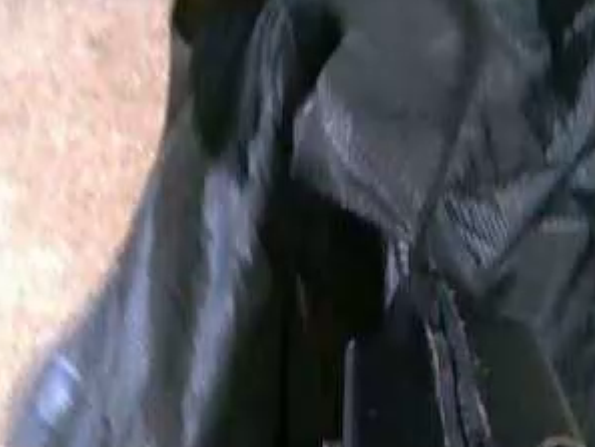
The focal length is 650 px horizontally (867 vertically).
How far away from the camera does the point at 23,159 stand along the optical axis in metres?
0.601

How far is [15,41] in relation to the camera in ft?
2.151

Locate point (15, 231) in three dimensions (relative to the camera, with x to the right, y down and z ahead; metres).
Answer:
(-0.237, 0.007, 0.576)

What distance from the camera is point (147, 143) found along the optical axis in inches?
22.61

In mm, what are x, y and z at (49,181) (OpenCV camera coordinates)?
(-212, -26, 586)

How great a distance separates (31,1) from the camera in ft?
2.198

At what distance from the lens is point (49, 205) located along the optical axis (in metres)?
0.577

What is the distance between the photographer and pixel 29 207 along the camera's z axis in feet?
1.909

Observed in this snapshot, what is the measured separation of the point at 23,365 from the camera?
52.5cm

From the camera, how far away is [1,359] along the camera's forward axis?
532 mm

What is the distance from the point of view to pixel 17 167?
1.970 ft
